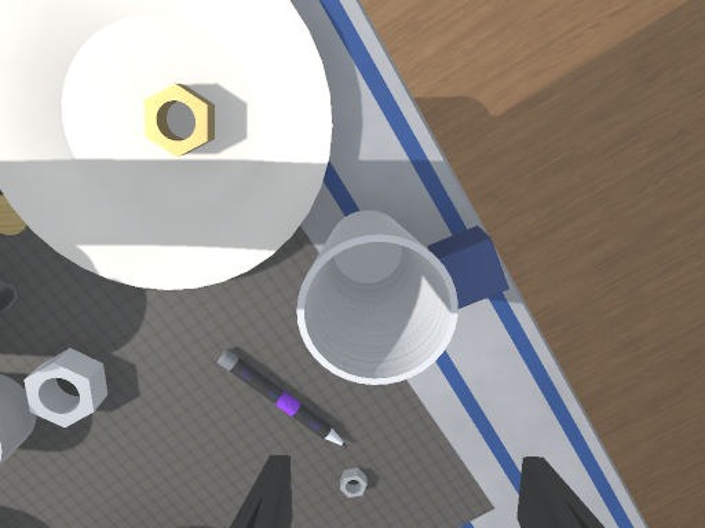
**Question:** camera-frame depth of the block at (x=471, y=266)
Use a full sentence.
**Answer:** Seen from the camera, the block at (x=471, y=266) lies at a depth of 29.1 cm.

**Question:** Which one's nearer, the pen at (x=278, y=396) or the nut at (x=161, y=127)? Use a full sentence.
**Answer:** In the comparison between the pen at (x=278, y=396) and the nut at (x=161, y=127), the closer to the camera is the nut.

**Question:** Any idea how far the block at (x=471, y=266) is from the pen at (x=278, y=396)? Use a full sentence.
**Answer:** The distance separating the block at (x=471, y=266) and the pen at (x=278, y=396) is roughly 14.6 cm.

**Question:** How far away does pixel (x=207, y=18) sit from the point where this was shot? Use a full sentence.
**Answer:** The depth of pixel (x=207, y=18) is 27.6 cm.

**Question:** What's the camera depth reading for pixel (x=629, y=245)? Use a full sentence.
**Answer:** Measured from the camera, pixel (x=629, y=245) is 115.0 cm away.

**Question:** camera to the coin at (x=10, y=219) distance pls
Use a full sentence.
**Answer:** The distance from the camera to the coin at (x=10, y=219) comes out to 30.9 cm.

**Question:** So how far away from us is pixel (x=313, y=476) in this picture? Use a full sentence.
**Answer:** The depth of pixel (x=313, y=476) is 36.6 cm.

